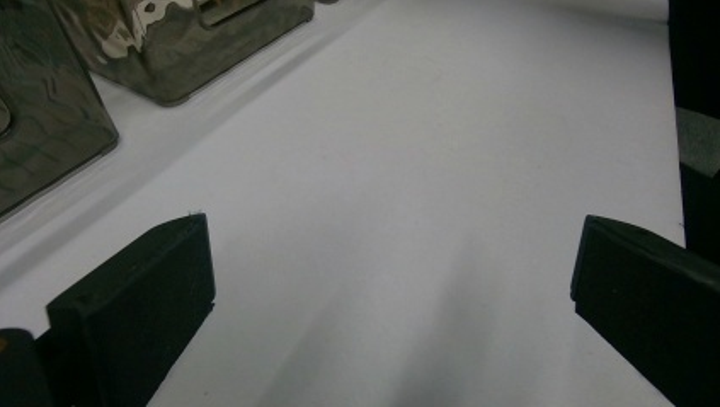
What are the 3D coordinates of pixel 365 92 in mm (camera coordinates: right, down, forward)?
(3, -70, 234)

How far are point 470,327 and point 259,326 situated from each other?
80 millimetres

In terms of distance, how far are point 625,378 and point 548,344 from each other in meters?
0.029

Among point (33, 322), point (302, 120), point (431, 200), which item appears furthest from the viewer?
point (302, 120)

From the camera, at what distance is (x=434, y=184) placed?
18.9 centimetres

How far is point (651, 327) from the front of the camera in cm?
7.0

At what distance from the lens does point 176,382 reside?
122 millimetres

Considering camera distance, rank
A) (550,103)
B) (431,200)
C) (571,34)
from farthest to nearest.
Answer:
(571,34) → (550,103) → (431,200)

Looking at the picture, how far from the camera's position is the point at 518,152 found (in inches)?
8.30

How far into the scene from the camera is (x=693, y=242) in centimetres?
18.7

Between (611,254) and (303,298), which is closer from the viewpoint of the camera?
(611,254)

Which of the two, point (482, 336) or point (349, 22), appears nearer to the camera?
point (482, 336)

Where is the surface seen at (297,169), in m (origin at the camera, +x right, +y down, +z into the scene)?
(-0.032, -0.017, 0.187)

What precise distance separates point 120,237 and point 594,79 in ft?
1.031

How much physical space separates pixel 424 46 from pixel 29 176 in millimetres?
249

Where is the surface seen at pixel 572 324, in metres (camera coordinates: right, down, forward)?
(0.086, 0.049, 0.148)

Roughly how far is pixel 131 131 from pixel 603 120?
28.2 cm

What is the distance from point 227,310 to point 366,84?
16.4cm

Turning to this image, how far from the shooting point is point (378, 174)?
0.190 metres

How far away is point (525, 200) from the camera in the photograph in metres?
0.188

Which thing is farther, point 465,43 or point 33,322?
point 465,43

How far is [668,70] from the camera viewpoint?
0.935 feet

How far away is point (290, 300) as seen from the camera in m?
0.143
